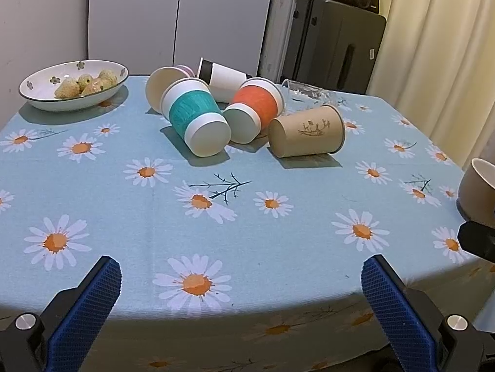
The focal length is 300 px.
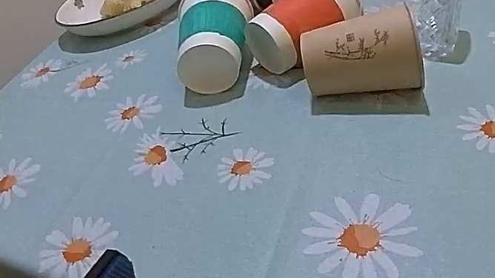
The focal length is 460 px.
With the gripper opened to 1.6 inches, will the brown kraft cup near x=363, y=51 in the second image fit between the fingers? no
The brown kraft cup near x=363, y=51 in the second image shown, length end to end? about 3.5 inches
